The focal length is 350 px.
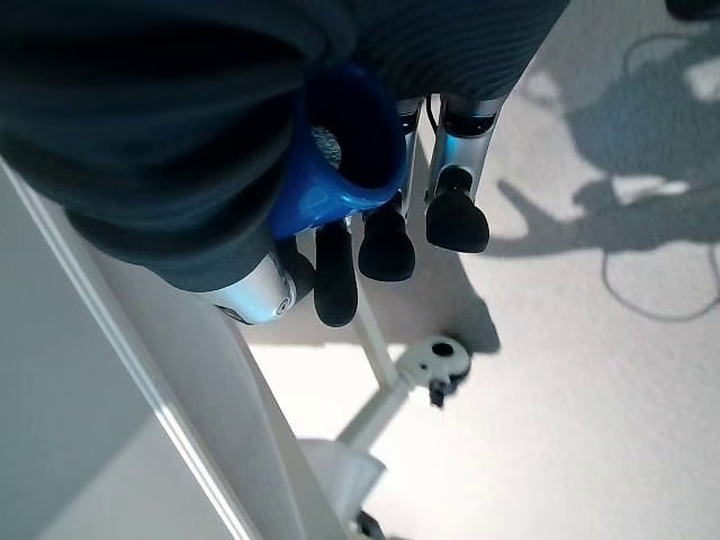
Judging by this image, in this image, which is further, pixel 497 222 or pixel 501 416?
pixel 501 416

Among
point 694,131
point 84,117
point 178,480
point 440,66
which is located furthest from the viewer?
point 694,131

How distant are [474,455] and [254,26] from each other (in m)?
0.874

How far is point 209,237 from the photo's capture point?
0.069 metres

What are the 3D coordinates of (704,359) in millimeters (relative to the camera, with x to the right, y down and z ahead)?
(505, 100, 492)

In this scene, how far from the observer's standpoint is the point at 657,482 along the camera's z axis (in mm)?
586

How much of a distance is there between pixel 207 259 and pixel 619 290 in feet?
2.034

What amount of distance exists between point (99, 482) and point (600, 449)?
748 mm

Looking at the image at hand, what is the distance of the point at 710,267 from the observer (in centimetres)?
45.3

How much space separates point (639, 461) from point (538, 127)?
1.868 ft

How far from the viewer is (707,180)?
1.411 feet

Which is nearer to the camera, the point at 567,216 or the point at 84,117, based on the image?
the point at 84,117

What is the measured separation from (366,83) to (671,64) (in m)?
0.543

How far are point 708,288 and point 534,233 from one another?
220mm

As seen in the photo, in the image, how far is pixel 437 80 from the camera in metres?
0.091

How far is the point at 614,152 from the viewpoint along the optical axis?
1.544 ft

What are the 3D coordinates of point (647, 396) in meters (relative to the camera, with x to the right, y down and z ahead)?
(0.471, 0.168, 0.550)

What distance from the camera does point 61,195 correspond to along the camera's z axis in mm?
54

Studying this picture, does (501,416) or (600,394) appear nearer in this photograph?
(600,394)

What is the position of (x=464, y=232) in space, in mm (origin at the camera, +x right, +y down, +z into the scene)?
(45, -21, 133)

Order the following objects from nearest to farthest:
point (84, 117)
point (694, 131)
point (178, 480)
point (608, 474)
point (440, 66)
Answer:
point (84, 117)
point (440, 66)
point (178, 480)
point (694, 131)
point (608, 474)

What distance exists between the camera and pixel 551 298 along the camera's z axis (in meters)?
0.573

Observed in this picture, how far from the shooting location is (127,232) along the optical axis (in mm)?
64
